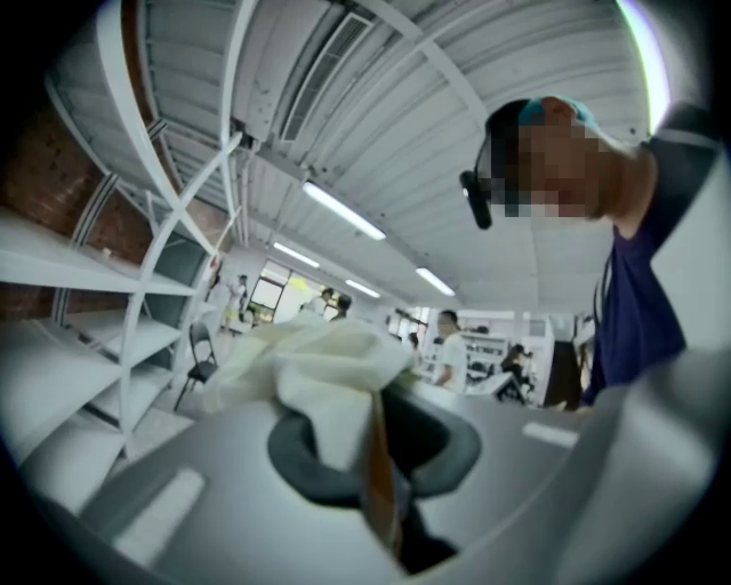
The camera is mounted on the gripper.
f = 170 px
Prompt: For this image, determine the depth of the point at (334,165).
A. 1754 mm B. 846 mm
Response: A.

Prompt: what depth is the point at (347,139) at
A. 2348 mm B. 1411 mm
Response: B.

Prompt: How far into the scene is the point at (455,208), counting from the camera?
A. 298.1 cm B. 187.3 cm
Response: B.

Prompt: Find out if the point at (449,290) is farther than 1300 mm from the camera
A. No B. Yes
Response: B.

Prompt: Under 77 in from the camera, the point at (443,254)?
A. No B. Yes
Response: A.

